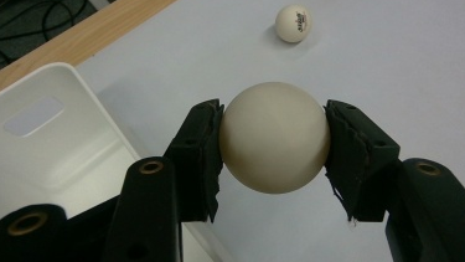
the white ball located at [294, 18], width
Report lengths in centimetres.

Something like 3.8 centimeters.

Does the ping-pong ball located at [274, 132] or the white ball located at [294, 18] sit farther from the camera?

The white ball is deeper.

How far are the ping-pong ball located at [274, 132] and the white ball located at [294, 18] from each other in centimetres?

Roughly 22.5 centimeters.

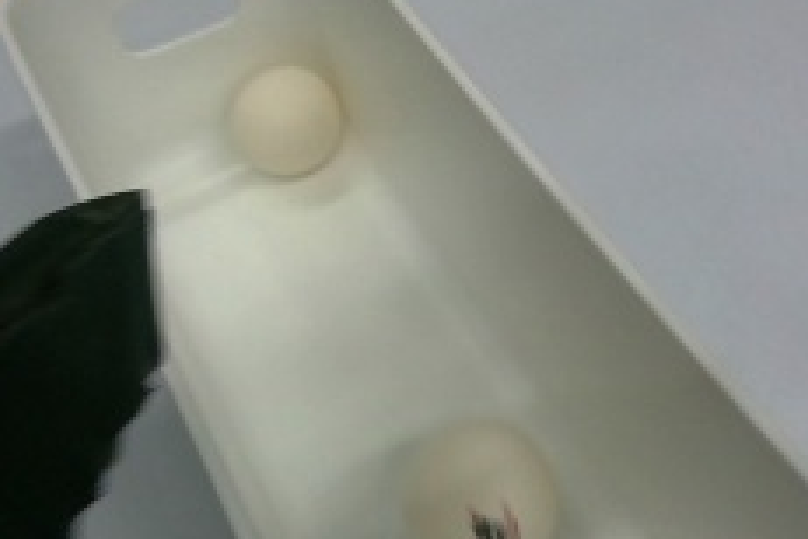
the white table tennis ball located at [288, 106], width
Report lengths in centimetres.

Something like 3.8 centimeters.

